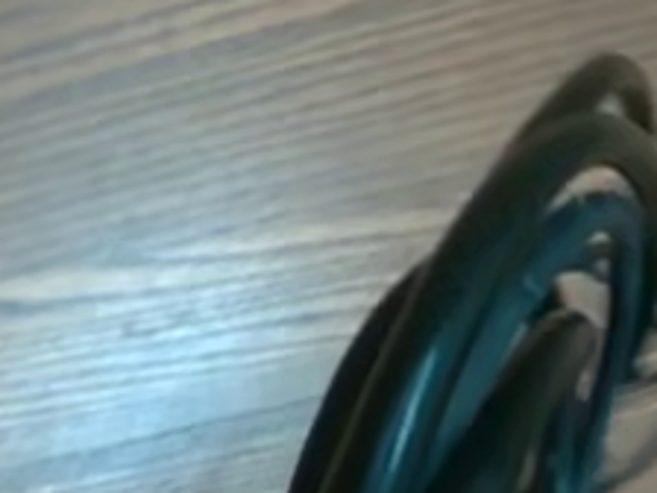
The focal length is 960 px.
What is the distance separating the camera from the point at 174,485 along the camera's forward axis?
1.194 ft

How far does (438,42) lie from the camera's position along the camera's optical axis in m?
0.461

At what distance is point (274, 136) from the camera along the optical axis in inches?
16.62

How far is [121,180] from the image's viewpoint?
397 mm

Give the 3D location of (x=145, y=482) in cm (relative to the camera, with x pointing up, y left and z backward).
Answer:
(-9.1, 7.1, -36.2)

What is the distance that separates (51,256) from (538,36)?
0.258 meters

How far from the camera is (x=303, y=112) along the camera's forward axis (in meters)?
0.430

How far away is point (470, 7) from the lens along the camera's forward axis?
472 mm

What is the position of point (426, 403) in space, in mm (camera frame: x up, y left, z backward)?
(-13, -8, -77)

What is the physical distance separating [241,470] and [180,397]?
0.038m

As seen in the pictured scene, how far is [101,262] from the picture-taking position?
38.4 cm

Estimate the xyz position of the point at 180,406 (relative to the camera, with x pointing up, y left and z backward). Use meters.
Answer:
(-0.064, 0.059, -0.374)

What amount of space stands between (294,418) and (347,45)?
0.175 metres

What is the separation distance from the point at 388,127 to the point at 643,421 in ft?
0.571

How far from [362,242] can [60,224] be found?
128 mm

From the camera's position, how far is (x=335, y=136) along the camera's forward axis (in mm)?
431

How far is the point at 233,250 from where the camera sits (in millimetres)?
400

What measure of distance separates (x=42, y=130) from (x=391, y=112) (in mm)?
155
